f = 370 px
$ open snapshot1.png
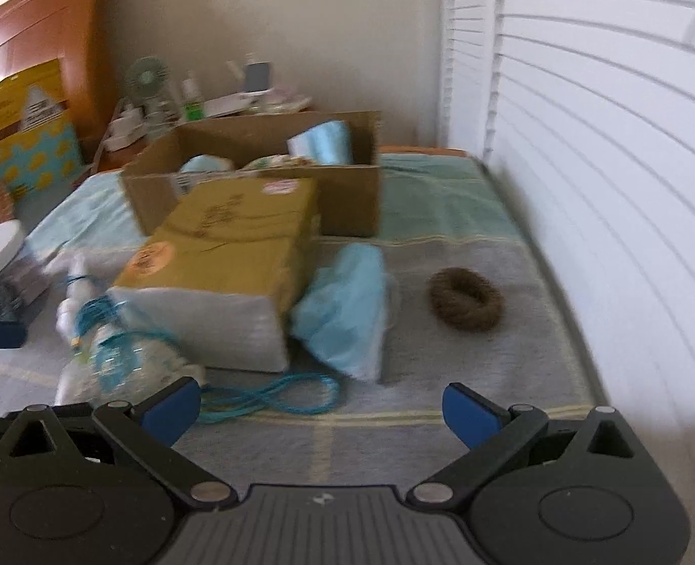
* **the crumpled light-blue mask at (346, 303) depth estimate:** 191 mm
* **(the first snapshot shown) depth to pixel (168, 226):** 214 mm
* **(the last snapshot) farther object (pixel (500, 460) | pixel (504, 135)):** pixel (504, 135)
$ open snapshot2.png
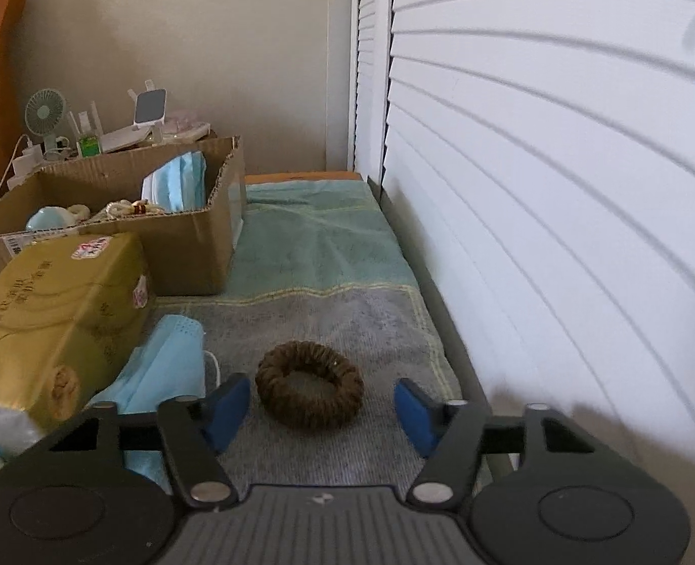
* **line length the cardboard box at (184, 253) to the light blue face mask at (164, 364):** 86 mm
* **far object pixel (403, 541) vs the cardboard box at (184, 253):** the cardboard box at (184, 253)
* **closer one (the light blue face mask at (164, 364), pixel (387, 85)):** the light blue face mask at (164, 364)
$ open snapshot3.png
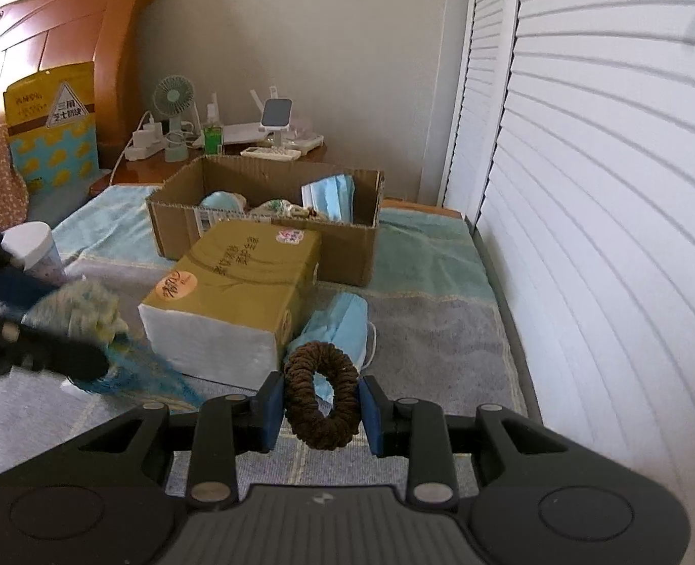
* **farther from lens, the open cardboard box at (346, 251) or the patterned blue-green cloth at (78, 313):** the open cardboard box
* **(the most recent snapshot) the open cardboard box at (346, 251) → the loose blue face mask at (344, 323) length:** 91 mm
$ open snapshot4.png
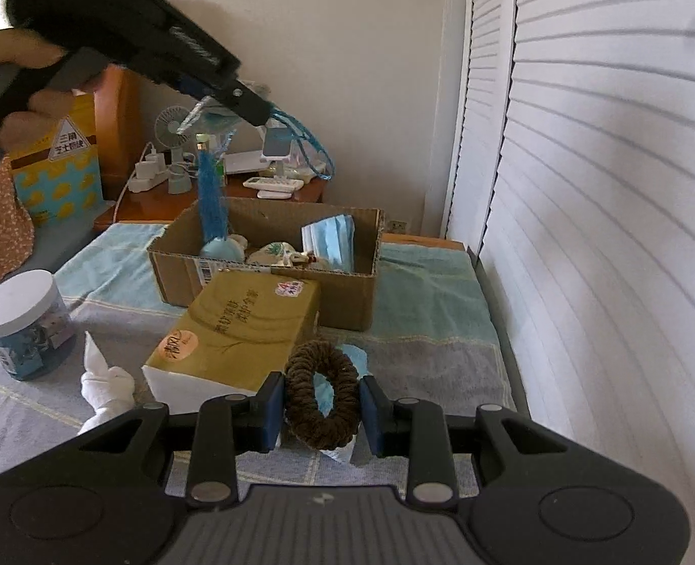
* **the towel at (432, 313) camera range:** 369 mm
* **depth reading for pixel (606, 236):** 201 mm
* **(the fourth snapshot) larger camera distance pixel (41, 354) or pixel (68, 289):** pixel (68, 289)
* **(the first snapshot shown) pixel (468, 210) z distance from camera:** 326 mm
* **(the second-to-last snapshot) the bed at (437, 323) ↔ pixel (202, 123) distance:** 954 mm
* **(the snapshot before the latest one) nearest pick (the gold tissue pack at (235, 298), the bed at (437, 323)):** the gold tissue pack
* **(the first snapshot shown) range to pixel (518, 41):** 297 mm
